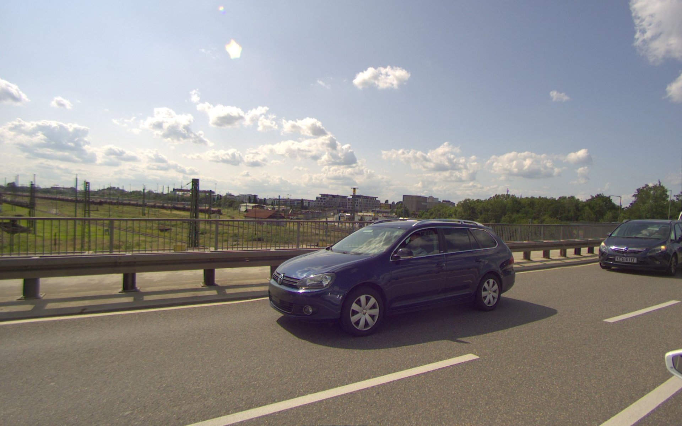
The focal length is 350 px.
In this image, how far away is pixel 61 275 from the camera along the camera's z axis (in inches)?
237

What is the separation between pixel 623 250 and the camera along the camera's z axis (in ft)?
35.4

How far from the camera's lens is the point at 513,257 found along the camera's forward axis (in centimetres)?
635

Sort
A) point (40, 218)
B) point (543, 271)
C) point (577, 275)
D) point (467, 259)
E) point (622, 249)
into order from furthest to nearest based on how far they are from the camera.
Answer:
point (622, 249) > point (543, 271) > point (577, 275) > point (40, 218) > point (467, 259)

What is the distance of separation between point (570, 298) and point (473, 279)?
2.40 m

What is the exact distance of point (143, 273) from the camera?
280 inches

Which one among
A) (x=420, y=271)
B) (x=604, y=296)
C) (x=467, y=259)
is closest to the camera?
(x=420, y=271)

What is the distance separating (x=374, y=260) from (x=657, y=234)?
11.2 m

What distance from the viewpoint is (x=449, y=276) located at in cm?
546

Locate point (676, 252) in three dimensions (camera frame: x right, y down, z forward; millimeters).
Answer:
(10532, 1126, 11073)

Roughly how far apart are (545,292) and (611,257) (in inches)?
234

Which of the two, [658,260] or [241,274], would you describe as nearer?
[241,274]

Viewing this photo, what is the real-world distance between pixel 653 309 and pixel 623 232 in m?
6.77

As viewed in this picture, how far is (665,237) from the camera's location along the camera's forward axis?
10.7 meters

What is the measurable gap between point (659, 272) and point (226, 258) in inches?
463

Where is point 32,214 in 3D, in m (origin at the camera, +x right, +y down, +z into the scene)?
(-6.67, -0.02, 7.51)

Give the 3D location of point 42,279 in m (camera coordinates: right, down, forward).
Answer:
(-5.45, 1.12, 6.33)

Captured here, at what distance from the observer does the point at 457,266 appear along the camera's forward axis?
5426 mm

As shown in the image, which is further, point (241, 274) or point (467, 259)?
point (241, 274)

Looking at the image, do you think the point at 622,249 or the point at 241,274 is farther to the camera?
the point at 622,249

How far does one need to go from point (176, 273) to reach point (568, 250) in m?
14.9

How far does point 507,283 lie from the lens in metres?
6.15

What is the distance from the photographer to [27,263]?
17.4 ft
